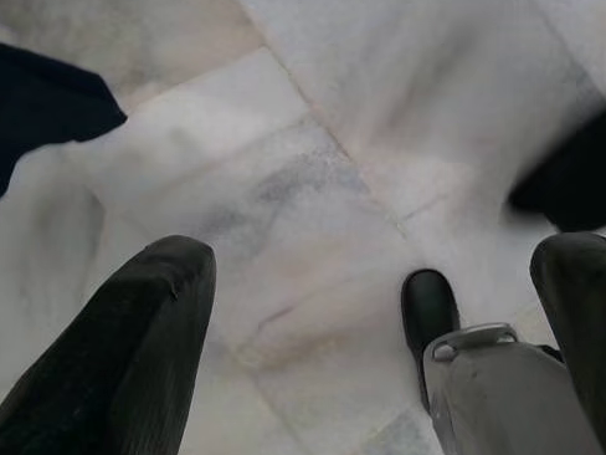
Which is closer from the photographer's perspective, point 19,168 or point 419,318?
point 419,318

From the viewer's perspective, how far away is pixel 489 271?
621 mm

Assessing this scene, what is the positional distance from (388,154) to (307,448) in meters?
0.386

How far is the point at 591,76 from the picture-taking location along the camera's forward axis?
62.7cm

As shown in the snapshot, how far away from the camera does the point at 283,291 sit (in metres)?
0.652

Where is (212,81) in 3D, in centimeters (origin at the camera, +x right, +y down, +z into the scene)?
(-11.8, -19.3, 67.8)

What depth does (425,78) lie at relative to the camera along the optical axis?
647 millimetres

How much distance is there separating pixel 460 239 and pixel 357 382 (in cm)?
22.2

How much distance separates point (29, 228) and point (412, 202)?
1.656 ft

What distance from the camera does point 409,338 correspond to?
0.614 meters

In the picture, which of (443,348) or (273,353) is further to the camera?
(273,353)

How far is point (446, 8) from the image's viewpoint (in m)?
0.650

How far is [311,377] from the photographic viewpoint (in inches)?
25.34

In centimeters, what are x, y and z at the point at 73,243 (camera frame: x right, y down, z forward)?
(-29.9, 2.0, 68.8)

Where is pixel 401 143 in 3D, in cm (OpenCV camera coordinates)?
(12.8, -10.8, 64.6)

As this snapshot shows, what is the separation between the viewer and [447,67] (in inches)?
25.41

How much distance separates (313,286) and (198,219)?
0.173 m

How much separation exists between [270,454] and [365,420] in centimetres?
12.8

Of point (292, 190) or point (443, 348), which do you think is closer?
point (443, 348)

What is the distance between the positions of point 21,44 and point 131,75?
159 millimetres

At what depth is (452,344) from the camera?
1.744 ft
